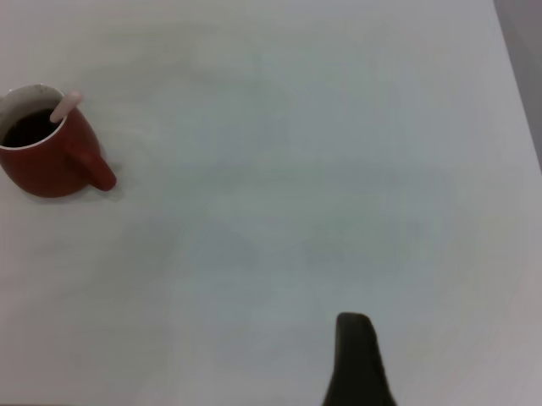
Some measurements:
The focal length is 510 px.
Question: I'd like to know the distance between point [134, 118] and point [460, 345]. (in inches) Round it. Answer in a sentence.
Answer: The real-world distance between point [134, 118] and point [460, 345] is approximately 17 inches.

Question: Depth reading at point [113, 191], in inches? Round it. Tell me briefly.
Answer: Point [113, 191] has a depth from the camera of 22 inches.

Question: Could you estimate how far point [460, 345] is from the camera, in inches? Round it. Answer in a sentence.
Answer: The distance between the camera and point [460, 345] comes out to 19 inches.

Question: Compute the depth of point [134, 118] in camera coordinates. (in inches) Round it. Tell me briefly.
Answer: The scene depth at point [134, 118] is 24 inches.

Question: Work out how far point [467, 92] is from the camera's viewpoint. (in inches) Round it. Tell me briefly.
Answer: The z-distance from the camera to point [467, 92] is 25 inches.

